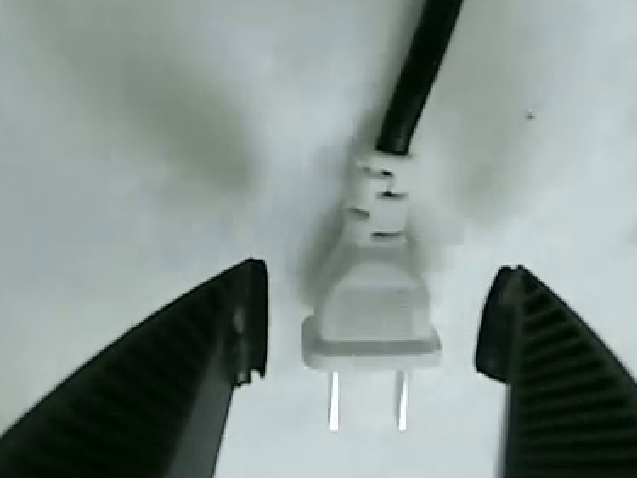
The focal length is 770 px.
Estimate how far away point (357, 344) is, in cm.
14.2
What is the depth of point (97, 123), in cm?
13.4
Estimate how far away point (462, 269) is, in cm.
14.8
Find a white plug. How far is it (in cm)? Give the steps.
Position in the image: (371, 322)
Opposite edges: (318, 291), (427, 291)
Size in pixels = 427 - 318 = 109 px
Real size ≈ 2.0 cm
Depth = focal length * real size / size in pixels = 770 * 2.0 / 109 = 14.1 cm
